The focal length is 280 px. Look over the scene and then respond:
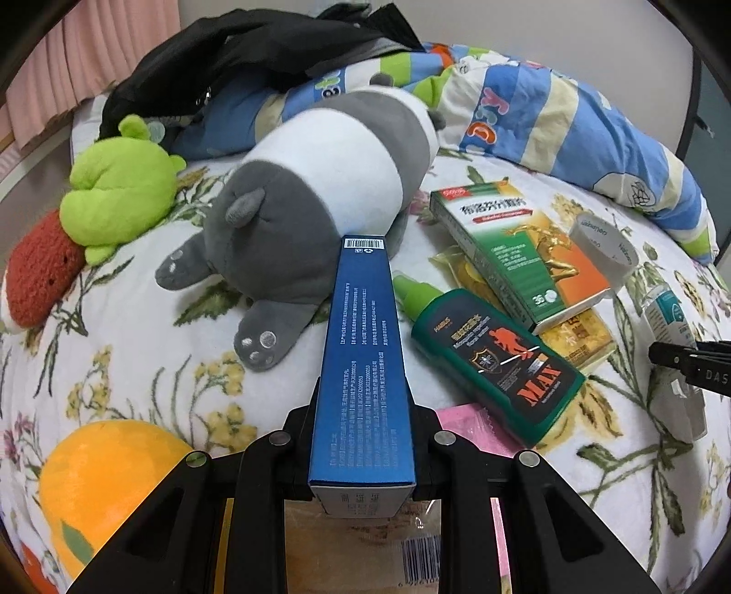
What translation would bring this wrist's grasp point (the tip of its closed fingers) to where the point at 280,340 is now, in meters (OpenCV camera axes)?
(-0.050, -0.017, 0.035)

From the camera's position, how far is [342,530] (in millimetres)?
95

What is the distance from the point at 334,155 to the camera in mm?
140

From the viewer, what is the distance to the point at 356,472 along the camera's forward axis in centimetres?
6.0

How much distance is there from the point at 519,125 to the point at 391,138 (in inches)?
12.00

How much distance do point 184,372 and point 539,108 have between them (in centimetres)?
52.3

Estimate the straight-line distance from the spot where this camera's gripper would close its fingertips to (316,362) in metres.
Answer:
0.051

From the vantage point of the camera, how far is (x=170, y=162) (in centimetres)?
29.0

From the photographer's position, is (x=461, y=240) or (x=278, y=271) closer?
(x=278, y=271)

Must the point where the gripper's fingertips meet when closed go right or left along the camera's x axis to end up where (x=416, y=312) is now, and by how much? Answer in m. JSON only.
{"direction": "right", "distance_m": 0.034}

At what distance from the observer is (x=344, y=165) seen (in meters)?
0.142

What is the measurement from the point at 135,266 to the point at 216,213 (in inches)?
7.98

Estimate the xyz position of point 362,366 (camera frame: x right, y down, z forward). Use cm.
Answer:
(0.0, 1.7, 8.6)

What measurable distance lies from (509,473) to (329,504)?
0.176 feet

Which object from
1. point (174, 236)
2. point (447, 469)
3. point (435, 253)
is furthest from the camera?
point (174, 236)

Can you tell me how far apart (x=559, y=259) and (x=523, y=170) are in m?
0.267

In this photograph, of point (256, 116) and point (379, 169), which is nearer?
point (379, 169)

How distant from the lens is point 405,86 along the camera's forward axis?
0.329 metres

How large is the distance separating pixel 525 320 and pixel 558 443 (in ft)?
0.267

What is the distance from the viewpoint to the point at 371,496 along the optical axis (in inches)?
2.46

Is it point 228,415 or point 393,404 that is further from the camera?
point 228,415

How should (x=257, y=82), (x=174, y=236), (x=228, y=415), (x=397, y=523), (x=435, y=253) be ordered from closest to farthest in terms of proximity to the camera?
1. (x=397, y=523)
2. (x=228, y=415)
3. (x=435, y=253)
4. (x=174, y=236)
5. (x=257, y=82)

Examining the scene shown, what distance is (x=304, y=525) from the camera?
98 millimetres

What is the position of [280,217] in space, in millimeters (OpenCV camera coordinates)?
(-42, -47, 132)

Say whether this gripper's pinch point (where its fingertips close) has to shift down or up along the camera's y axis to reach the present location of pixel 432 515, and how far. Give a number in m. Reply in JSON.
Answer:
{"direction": "down", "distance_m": 0.051}

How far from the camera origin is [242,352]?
0.523 ft

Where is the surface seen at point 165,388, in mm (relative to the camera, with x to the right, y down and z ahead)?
(-141, 54, 159)
